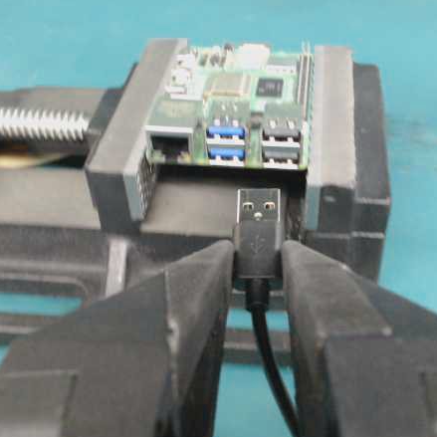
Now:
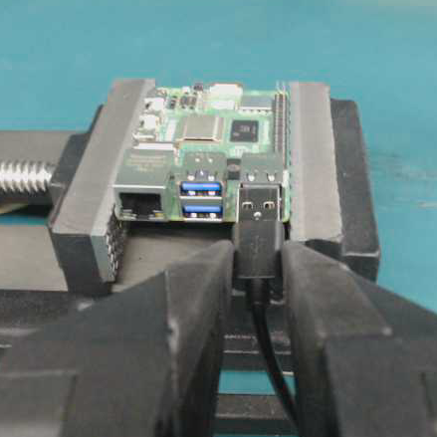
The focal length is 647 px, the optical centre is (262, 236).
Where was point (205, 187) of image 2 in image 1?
[230, 132]
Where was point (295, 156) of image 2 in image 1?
[315, 111]
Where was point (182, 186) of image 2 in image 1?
[208, 130]
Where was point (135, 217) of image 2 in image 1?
[165, 158]
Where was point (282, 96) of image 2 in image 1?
[306, 57]
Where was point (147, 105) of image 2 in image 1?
[179, 62]
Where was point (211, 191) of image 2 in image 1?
[235, 136]
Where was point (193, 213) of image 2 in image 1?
[218, 156]
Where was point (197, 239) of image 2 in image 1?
[220, 186]
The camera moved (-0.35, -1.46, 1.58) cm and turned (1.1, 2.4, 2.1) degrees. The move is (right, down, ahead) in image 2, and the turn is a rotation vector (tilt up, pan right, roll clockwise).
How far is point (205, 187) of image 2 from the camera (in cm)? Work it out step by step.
Same point in image 1: (230, 132)
Lens distortion: small
With the camera's turn undone = (230, 132) rotated by (-1.1, -2.4, -2.1) degrees = (199, 146)
Disparity in y = 146 - 187 = -41 px
Pixels from centre = 146 - 236 = -90 px
Depth = (focal length * move down - pixels from centre * move ahead) / disparity = (647 * (-1.46) - (-90) * 1.58) / (-41) = (-944.62 - (-142.2)) / (-41) = -802.42 / (-41) = 19.6 cm
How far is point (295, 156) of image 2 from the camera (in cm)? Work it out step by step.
Same point in image 1: (315, 111)
Lens distortion: small
With the camera's turn undone = (315, 111) rotated by (-1.1, -2.4, -2.1) degrees = (283, 123)
Disparity in y = 123 - 156 = -33 px
Pixels from centre = 123 - 236 = -113 px
Depth = (focal length * move down - pixels from centre * move ahead) / disparity = (647 * (-1.46) - (-113) * 1.58) / (-33) = (-944.62 - (-178.54)) / (-33) = -766.08 / (-33) = 23.2 cm
